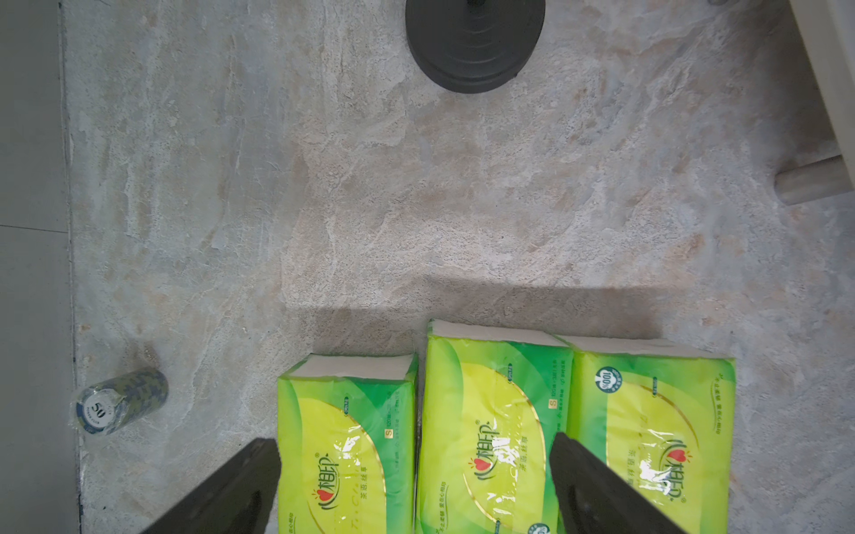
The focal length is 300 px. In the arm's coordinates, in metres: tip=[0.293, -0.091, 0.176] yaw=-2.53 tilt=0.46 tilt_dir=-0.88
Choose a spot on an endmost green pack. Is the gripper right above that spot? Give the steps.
Endmost green pack: at (345, 397)
Spot straight below the gripper: (423, 340)
Gap right in the image ≈ -0.050 m
Gap up in the image ≈ -0.023 m
Image right, in the arm's axes = (cos(yaw), sin(yaw)) = (cos(-2.53), sin(-2.53)) = (-0.819, -0.574)
Image up, in the arm's axes = (-sin(yaw), cos(yaw)) = (0.574, -0.819)
Move = gap right * image right + gap up * image up = -0.050 * (-0.819, -0.574) + (-0.023) * (0.574, -0.819) = (0.028, 0.048) m
Goal = tip + move = (0.293, -0.091) + (0.028, 0.048) = (0.321, -0.043) m
Distance to move = sqrt(0.028^2 + 0.048^2) = 0.056 m
Lined up (within 0.02 m)? 0.056 >= 0.02, so no
